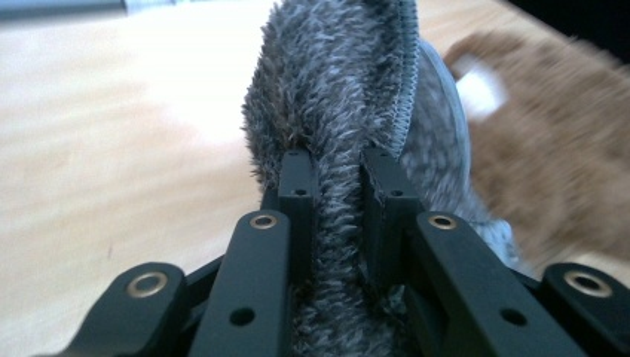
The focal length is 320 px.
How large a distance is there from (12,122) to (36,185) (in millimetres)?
72

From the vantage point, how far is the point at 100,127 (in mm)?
259

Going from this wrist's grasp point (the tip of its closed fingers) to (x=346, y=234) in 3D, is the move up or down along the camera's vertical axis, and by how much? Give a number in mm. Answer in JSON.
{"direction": "down", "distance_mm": 21}

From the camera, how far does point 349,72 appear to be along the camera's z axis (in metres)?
0.11

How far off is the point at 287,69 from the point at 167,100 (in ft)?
0.72

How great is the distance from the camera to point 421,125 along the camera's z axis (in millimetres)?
123

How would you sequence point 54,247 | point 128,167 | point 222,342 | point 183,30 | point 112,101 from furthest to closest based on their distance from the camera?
point 183,30 > point 112,101 > point 128,167 > point 54,247 > point 222,342

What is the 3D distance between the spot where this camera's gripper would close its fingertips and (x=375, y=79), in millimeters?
34

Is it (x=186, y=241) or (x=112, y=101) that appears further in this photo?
(x=112, y=101)

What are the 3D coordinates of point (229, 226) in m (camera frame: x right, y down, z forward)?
(-0.058, 0.032, 0.218)

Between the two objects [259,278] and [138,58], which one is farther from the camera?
[138,58]

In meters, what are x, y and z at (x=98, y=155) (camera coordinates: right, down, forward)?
(-0.163, -0.018, 0.241)

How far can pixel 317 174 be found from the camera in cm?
10.1

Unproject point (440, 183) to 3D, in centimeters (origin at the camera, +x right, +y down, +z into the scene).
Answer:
(4.6, 0.2, 11.8)

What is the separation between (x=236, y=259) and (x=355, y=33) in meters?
0.08

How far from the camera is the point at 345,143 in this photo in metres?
0.10

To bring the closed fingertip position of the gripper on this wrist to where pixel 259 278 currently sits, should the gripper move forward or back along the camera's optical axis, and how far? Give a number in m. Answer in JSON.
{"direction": "back", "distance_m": 0.049}

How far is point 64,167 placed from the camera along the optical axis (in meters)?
0.23

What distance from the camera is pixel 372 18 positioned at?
4.32 inches

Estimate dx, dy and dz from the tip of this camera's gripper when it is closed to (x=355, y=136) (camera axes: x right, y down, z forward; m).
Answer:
(0.008, -0.009, -0.003)

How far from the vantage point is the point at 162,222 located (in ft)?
0.70

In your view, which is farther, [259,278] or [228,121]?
[228,121]

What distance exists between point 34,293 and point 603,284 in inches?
9.70

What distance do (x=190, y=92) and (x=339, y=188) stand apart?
0.24 metres

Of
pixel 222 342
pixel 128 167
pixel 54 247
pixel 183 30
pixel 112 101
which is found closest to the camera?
pixel 222 342

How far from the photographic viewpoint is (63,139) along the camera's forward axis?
247mm
